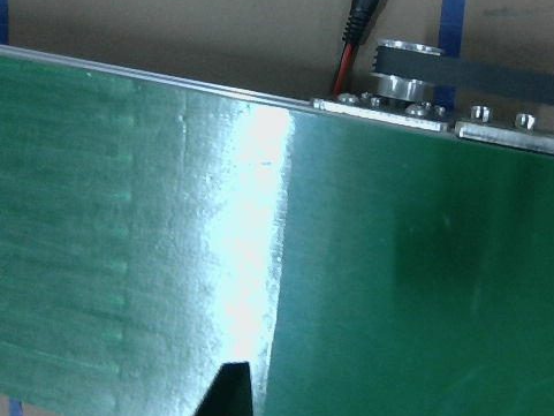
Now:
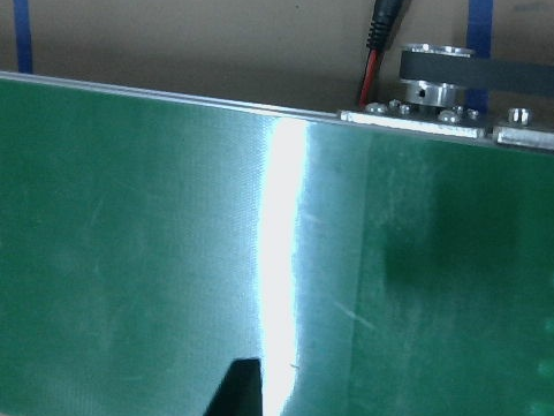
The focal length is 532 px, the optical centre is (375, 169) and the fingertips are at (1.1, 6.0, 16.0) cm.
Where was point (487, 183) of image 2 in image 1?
[449, 174]
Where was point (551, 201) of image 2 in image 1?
[506, 193]
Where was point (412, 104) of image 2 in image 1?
[383, 97]
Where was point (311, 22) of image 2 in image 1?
[290, 12]
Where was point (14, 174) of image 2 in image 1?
out of view
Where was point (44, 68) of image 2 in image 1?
[18, 40]
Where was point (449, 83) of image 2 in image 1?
[419, 79]
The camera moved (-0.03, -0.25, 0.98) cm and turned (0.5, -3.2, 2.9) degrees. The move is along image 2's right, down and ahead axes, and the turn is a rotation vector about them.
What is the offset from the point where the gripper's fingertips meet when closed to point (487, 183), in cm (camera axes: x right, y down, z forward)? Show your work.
In image 1: (449, 174)
Lens distortion: small
With the camera's turn undone = (449, 174) rotated by (-0.5, 3.2, -2.9) degrees = (480, 174)
Parallax in y = 174 − 183 = -9 px, too small to triangulate
Estimated depth ≈ 16.4 cm
Right of the camera = (x − centre x) × depth ÷ focal length = (487 − 375) × 16.4 ÷ 532 = 3.5 cm
Down from the camera = (y − centre y) × depth ÷ focal length = (183 − 169) × 16.4 ÷ 532 = 0.4 cm
Offset = (right, down, depth) − fingertips = (3.5, 0.4, 16.4) − (1.1, 6.0, 16.0) = (2.4, -5.6, 0.4) cm
Between the fingers? no
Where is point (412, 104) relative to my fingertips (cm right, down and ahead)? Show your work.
In image 1: (383, 97)
Lens distortion: small
With the camera's turn undone = (383, 97) rotated by (-0.5, 3.2, -2.9) degrees = (409, 101)
Parallax in x = 409 − 412 = -3 px, too small to triangulate
Estimated depth ≈ 19.9 cm
Right of the camera = (x − centre x) × depth ÷ focal length = (412 − 375) × 19.9 ÷ 532 = 1.4 cm
Down from the camera = (y − centre y) × depth ÷ focal length = (104 − 169) × 19.9 ÷ 532 = -2.4 cm
Offset = (right, down, depth) − fingertips = (1.4, -2.4, 19.9) − (1.1, 6.0, 16.0) = (0.3, -8.4, 3.9) cm
Between the fingers? no
